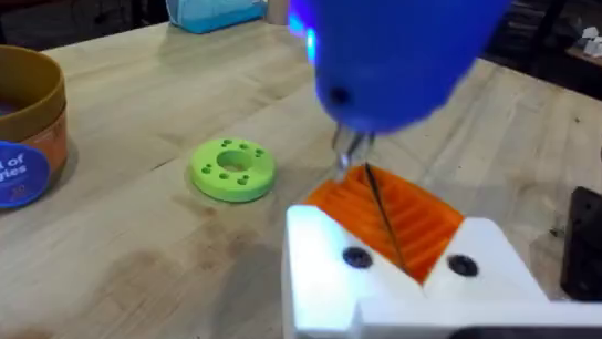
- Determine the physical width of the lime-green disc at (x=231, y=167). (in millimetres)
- 87 mm
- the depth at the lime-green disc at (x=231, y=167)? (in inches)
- 17.4 in
